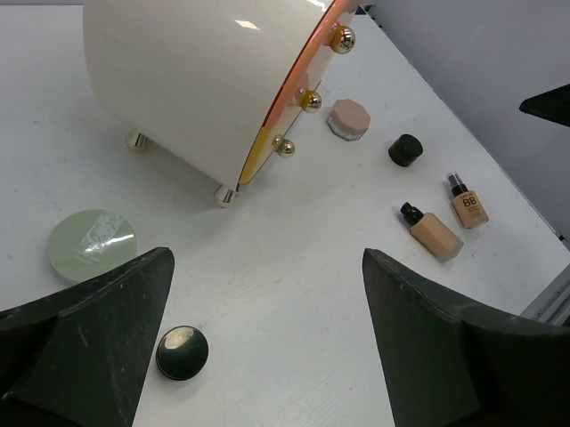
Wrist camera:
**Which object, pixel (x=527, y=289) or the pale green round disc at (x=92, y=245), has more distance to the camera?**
pixel (x=527, y=289)

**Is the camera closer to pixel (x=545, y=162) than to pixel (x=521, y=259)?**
No

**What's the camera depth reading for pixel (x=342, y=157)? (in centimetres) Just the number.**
54.3

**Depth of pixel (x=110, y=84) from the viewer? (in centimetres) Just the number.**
30.5

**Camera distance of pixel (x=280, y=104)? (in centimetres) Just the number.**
26.4

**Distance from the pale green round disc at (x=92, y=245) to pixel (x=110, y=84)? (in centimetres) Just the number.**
14.7

